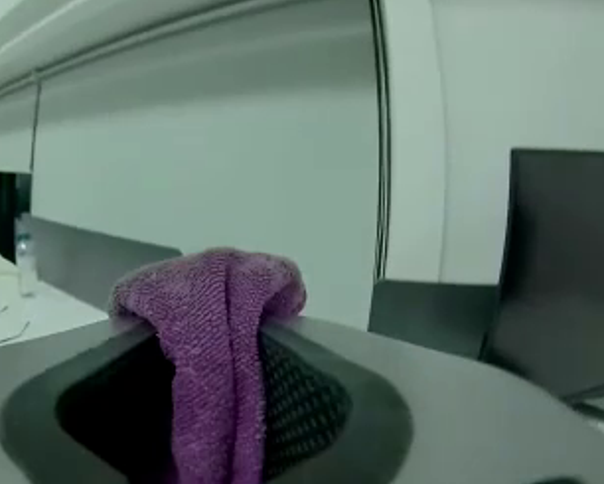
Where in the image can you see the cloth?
x=208, y=398

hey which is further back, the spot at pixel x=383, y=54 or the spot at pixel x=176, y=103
spot at pixel x=176, y=103

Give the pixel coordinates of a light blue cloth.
no light blue cloth in view

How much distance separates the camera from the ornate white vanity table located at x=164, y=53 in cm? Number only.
no ornate white vanity table in this image

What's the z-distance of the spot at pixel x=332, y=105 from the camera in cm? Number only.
79.5

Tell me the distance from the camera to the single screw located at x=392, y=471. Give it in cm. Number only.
not in the image

